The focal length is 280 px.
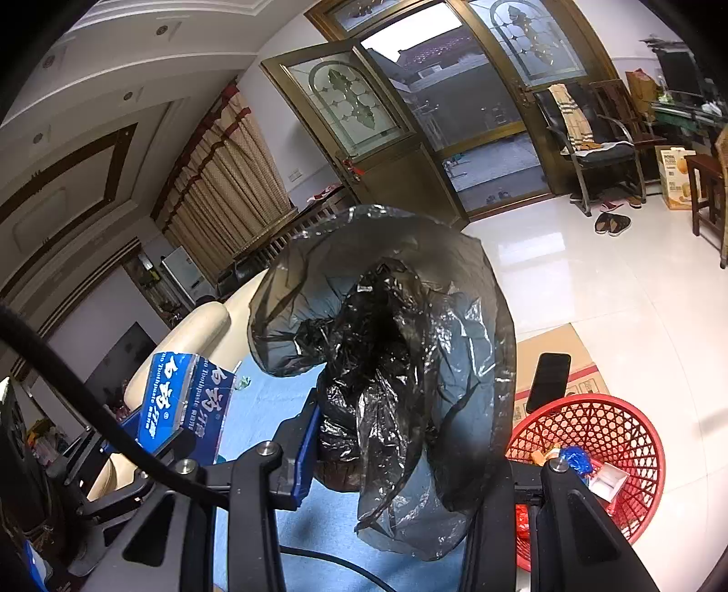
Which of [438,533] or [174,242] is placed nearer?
[438,533]

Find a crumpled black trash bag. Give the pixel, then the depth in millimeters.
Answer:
(387, 355), 95 millimeters

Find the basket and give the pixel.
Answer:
[592, 437]

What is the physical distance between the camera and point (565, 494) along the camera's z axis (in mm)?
52

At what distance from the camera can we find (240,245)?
346.1 centimetres

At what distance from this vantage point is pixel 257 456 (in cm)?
7.4

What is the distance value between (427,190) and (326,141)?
958 mm

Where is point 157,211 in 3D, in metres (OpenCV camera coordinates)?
(-3.472, -1.801, 3.383)

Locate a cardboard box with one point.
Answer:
(573, 364)

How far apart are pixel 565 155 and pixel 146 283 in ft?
17.220

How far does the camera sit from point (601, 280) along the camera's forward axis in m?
1.043

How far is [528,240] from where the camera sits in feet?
5.556

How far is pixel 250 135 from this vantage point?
2.383m

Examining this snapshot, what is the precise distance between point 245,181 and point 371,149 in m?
1.803

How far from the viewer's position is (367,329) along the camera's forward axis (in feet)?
0.307

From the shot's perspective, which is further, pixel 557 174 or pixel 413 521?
pixel 557 174

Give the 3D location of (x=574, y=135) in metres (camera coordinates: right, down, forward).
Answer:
(1.600, -1.430, 1.351)

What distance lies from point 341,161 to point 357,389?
2.000 meters

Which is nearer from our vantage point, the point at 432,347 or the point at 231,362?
the point at 432,347

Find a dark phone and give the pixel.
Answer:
[548,380]

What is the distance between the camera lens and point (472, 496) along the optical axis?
63 millimetres
